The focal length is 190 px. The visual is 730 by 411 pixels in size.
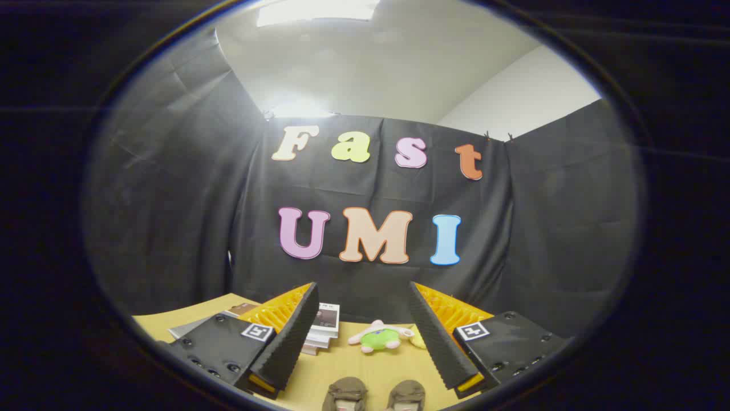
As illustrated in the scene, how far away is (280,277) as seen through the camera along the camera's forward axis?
949 mm

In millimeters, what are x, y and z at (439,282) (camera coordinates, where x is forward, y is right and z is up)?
(907, 385, -434)

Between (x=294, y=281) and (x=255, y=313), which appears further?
(x=294, y=281)

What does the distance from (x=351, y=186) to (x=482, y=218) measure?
0.796 metres

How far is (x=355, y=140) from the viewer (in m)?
1.103

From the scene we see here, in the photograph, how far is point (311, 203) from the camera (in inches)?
40.78

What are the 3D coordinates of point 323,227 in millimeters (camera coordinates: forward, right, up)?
(1004, -254, -91)

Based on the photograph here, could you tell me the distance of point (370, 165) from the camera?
3.500 feet

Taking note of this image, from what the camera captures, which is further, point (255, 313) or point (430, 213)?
point (430, 213)

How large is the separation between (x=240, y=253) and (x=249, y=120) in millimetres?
1022

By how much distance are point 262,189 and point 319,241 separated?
1.769ft

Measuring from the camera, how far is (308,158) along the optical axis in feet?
3.577

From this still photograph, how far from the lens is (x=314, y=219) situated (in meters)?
1.016

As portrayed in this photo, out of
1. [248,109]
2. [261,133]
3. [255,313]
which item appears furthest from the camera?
[261,133]

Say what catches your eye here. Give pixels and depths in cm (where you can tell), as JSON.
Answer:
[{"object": "table", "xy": [353, 365]}, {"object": "plush toy", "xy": [381, 337], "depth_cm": 49.7}]

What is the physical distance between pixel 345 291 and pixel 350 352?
460 mm

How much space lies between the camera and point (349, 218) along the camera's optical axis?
101.0cm

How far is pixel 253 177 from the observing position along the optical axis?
104.7cm
